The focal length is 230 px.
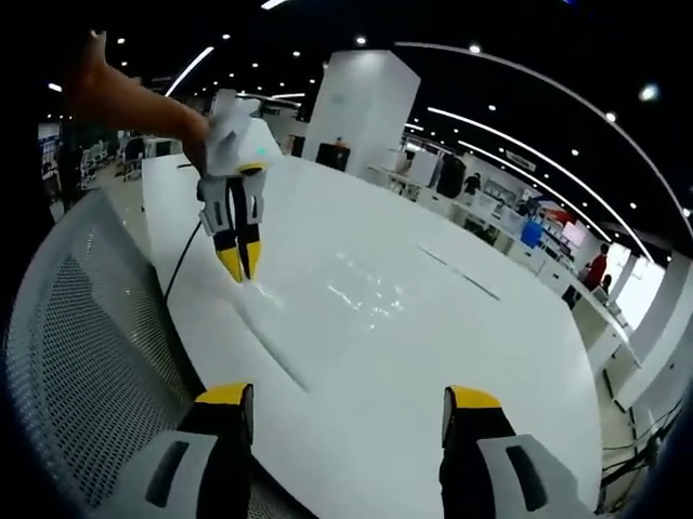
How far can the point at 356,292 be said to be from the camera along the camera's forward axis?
36.5cm

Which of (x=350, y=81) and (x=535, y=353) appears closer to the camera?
(x=535, y=353)

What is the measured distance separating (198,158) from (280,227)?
0.952 feet

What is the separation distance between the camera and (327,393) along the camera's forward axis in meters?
0.208

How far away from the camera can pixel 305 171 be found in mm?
1183

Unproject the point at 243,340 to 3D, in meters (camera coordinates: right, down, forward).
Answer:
(-0.116, 0.070, 0.230)

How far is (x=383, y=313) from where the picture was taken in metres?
0.339

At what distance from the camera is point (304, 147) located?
8.915 ft

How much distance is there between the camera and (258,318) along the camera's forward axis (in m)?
0.262

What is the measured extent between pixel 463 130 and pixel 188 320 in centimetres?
605.9

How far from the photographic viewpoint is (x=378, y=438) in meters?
0.177

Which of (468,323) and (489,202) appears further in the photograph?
(489,202)

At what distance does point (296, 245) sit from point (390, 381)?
304mm

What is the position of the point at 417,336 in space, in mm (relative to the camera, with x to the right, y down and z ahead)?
(102, 87, 313)

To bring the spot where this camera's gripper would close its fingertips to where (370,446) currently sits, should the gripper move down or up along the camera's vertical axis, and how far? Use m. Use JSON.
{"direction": "down", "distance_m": 0.101}

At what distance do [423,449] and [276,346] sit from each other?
194 millimetres

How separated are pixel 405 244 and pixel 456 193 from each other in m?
2.122

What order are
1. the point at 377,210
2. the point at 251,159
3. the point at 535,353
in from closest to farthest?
the point at 251,159 → the point at 535,353 → the point at 377,210

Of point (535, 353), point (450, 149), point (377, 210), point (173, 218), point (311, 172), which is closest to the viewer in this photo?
point (535, 353)

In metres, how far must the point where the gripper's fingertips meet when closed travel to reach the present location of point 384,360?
0.147

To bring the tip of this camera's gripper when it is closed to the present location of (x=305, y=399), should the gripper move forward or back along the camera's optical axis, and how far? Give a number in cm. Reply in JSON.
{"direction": "forward", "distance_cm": 6.8}

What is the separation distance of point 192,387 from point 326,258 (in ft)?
1.038

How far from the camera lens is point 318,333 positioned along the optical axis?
10.72 inches

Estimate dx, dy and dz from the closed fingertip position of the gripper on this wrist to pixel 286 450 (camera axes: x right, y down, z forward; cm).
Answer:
(-6.2, 9.1, 1.9)

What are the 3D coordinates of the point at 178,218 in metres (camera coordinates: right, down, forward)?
(-0.380, -0.132, 0.401)

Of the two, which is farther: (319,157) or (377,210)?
(319,157)

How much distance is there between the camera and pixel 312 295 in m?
0.327
